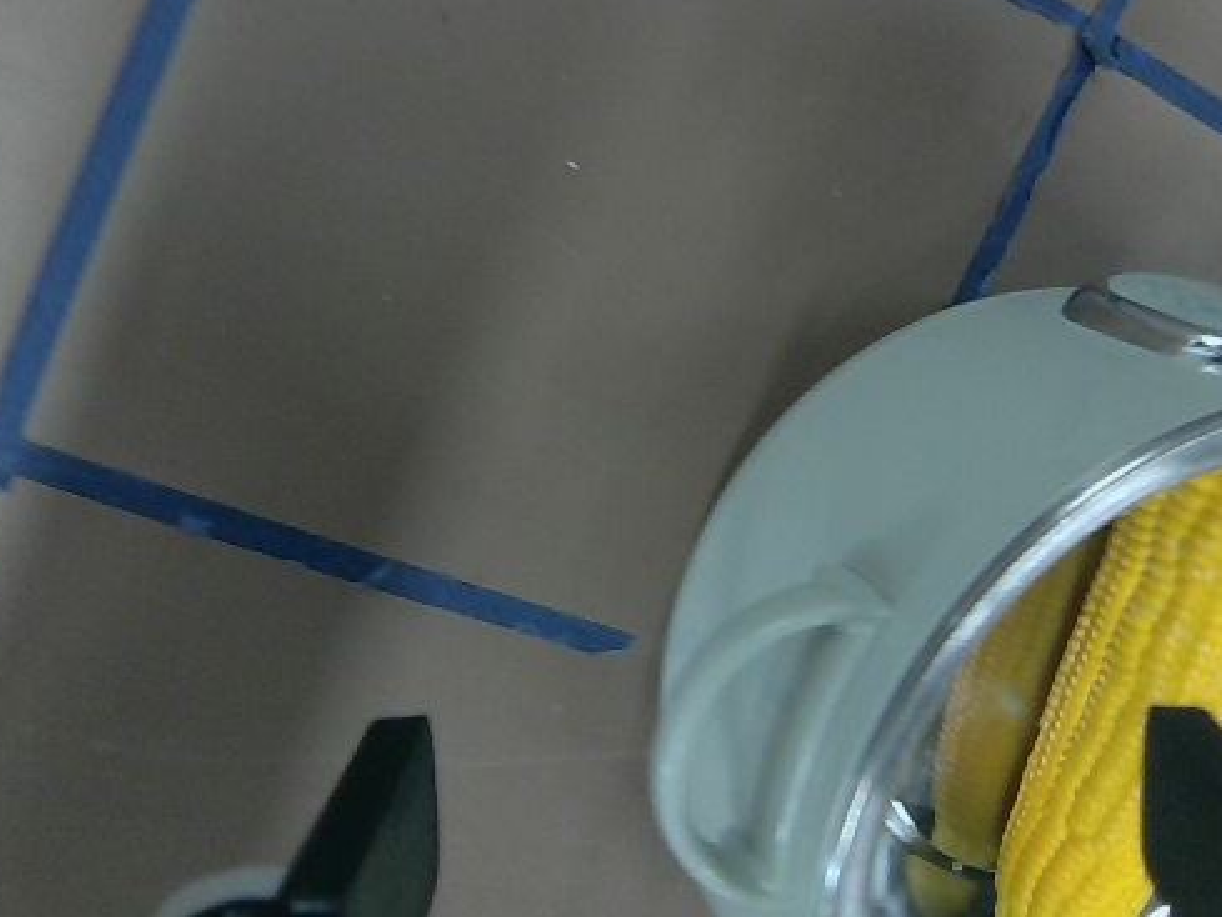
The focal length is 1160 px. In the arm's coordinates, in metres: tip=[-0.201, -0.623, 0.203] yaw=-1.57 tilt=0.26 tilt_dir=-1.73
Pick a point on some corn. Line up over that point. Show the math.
Corn: at (1200, 580)
Spot straight below the gripper: (560, 416)
Offset right in the picture ≈ 0.160 m
Offset up in the picture ≈ -0.036 m
Picture right, in the arm's axes = (cos(yaw), sin(yaw)) = (cos(-1.57), sin(-1.57)) = (0.001, -1.000)
Picture up, in the arm's axes = (-sin(yaw), cos(yaw)) = (1.000, 0.001)
Move = offset right × picture right + offset up × picture up = 0.160 × (0.001, -1.000) + (-0.036) × (1.000, 0.001) = (-0.036, -0.160) m
Target = tip + move = (-0.201, -0.623) + (-0.036, -0.160) = (-0.237, -0.783) m
Length of the move = √((-0.036)² + (-0.160)²) = 0.164 m
Lined up before the move (within 0.02 m)? 0.164 ≥ 0.02, so no
